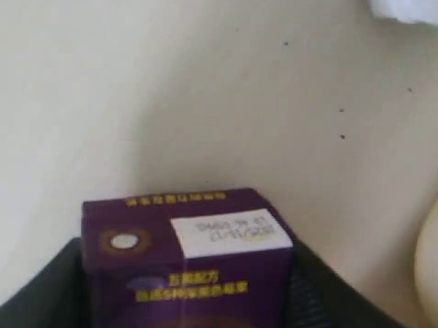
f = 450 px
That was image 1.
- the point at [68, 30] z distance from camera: 103 millimeters
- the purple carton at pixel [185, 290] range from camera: 101 millimeters
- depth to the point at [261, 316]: 108 millimeters
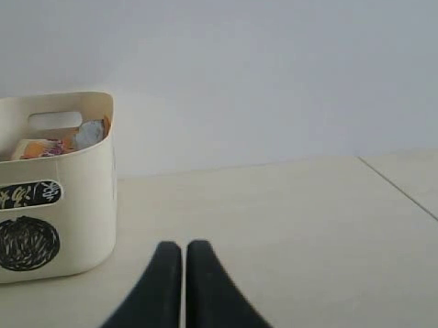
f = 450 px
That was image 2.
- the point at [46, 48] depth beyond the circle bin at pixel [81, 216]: 141 millimeters
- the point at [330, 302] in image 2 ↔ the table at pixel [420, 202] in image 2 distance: 245 millimeters
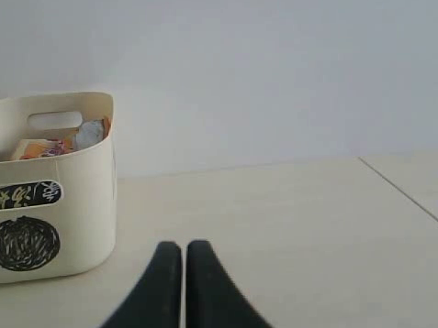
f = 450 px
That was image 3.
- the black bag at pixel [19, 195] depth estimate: 422 millimeters
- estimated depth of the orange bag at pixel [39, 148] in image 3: 549 millimeters
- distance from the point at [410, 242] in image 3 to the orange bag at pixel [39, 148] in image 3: 450 millimeters
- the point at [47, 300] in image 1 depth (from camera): 84 millimeters
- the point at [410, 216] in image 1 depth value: 150 millimeters
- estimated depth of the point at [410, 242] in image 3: 533 millimeters
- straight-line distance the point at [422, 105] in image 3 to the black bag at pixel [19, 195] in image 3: 605 millimeters
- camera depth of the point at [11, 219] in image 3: 431 millimeters
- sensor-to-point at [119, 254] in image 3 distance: 517 millimeters
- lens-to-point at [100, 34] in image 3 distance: 596 millimeters
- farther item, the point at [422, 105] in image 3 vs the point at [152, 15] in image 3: The point at [422, 105] in image 3
